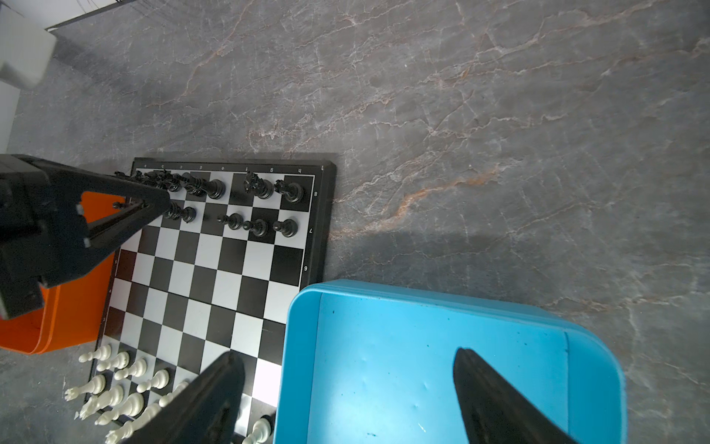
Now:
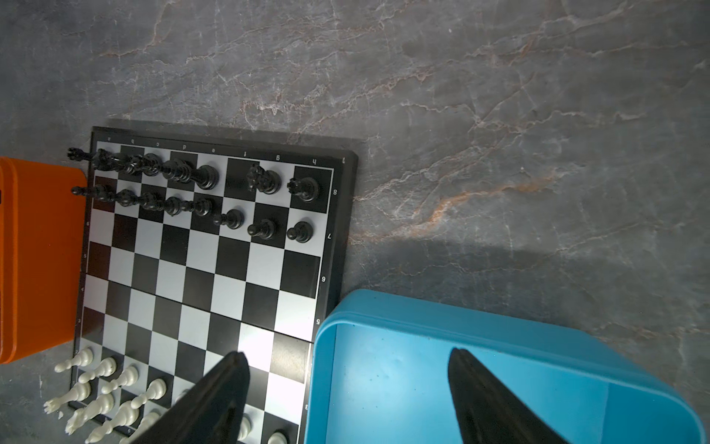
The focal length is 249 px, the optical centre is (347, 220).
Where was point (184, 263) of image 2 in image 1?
[193, 262]
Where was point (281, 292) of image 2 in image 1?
[270, 282]
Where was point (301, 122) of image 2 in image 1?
[293, 143]
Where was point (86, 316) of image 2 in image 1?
[110, 315]
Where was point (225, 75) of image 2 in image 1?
[236, 113]
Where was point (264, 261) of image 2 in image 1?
[257, 255]
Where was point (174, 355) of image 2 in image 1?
[178, 346]
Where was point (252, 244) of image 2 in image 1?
[248, 242]
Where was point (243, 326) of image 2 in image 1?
[237, 316]
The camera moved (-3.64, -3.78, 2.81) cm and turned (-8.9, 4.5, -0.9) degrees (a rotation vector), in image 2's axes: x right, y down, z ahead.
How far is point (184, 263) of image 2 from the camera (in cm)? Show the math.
Match in image 1: (193, 262)
Lens distortion: small
Without the rotation = (193, 262) rotated by (8.9, -4.5, 0.9) degrees = (167, 221)
Parallax in y = 221 - 263 = -42 px
Pixels from centre = 221 - 220 = 1 px
Depth = (focal length * move down - pixels from centre * move ahead) / parallax = (249 * (-3.78) - 1 * 2.81) / (-42) = (-941.22 - 2.81) / (-42) = -944.03 / (-42) = 22.5 cm
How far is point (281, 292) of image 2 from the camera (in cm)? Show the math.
Match in image 1: (270, 282)
Lens distortion: small
Without the rotation = (270, 282) rotated by (8.9, -4.5, 0.9) degrees = (250, 242)
Parallax in y = 242 - 292 = -50 px
Pixels from centre = 242 - 220 = 22 px
Depth = (focal length * move down - pixels from centre * move ahead) / parallax = (249 * (-3.78) - 22 * 2.81) / (-50) = (-941.22 - 61.82) / (-50) = -1003.04 / (-50) = 20.1 cm
